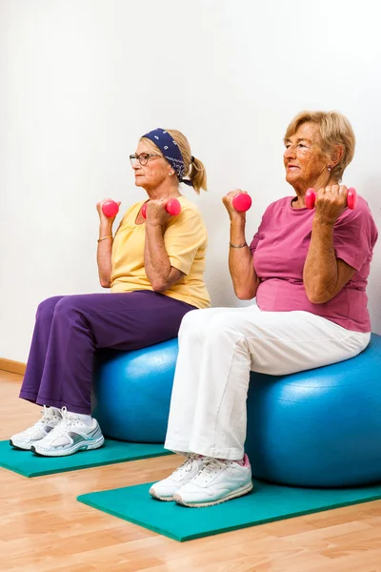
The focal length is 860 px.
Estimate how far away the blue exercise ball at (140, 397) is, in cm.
288.5
